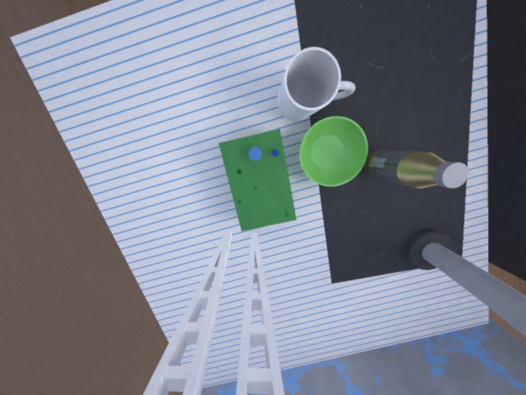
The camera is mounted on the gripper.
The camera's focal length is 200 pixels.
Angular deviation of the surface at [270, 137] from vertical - 90 deg
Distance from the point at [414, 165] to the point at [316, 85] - 19.4 cm
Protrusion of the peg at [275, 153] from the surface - 0.6 cm
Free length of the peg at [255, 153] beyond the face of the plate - 1.6 cm
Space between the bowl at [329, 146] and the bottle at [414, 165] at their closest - 1.9 cm
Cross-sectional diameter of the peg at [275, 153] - 1.1 cm
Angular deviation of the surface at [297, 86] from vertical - 90 deg
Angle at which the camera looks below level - 76 deg
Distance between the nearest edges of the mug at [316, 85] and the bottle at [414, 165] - 11.6 cm
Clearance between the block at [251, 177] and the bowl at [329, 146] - 2.7 cm
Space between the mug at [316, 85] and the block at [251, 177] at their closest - 2.9 cm
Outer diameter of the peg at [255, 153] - 2.0 cm
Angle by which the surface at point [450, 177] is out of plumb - 90 deg
